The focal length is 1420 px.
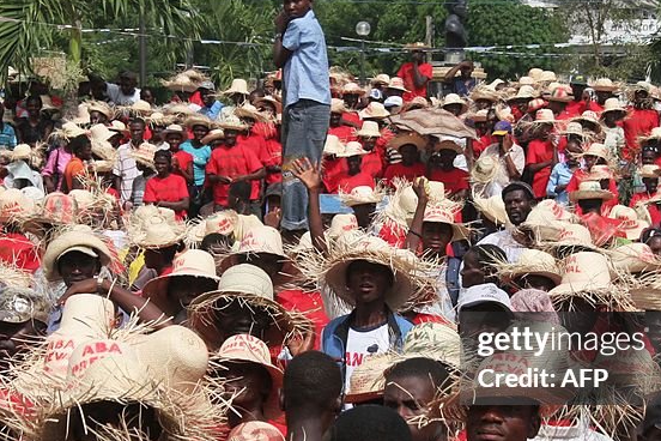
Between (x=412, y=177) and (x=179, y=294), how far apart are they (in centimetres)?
450

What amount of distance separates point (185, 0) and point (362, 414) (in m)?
16.7

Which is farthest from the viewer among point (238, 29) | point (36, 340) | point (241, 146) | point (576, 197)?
point (238, 29)

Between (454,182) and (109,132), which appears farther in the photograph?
(109,132)

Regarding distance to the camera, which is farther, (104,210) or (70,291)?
(104,210)

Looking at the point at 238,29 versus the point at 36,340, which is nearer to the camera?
the point at 36,340

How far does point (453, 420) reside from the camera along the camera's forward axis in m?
5.42

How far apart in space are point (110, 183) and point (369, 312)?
8193 mm

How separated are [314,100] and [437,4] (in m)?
47.7

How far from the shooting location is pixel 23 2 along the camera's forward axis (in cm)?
1913

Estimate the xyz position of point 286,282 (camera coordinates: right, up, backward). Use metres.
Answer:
(-0.24, -0.34, -7.83)

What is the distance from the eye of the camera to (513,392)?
5.10 metres

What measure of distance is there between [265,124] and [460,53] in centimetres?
882

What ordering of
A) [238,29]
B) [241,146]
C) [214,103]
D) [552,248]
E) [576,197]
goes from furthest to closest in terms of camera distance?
1. [238,29]
2. [214,103]
3. [241,146]
4. [576,197]
5. [552,248]

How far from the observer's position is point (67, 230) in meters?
8.28

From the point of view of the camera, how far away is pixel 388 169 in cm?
1217

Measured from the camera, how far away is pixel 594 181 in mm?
11697

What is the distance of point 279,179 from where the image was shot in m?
13.7

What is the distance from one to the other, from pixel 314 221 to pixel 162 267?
124 centimetres

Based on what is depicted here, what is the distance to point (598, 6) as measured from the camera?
38303 mm

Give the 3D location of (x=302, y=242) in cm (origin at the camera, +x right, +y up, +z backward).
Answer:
(-16, -13, -817)

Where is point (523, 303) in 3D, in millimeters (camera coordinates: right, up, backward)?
(961, -414, -7036)

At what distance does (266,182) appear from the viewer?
14333mm
